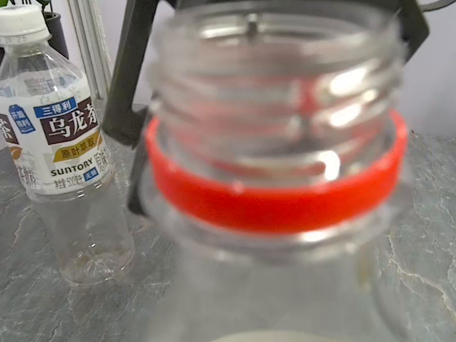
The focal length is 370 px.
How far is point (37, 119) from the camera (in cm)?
25.0
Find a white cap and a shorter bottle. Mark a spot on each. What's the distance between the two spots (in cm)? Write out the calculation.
White cap: pixel (19, 27), depth ≈ 23.7 cm
Shorter bottle: pixel (41, 101), depth ≈ 24.8 cm
Difference across the image ≈ 4.3 cm
Depth difference = 24.8 - 23.7 = 1.1 cm
Straight-line distance = √(difference across the image² + depth difference²) = √(4.3² + 1.1²) = 4.4 cm
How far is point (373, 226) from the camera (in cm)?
7.1
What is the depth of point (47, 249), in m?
0.371
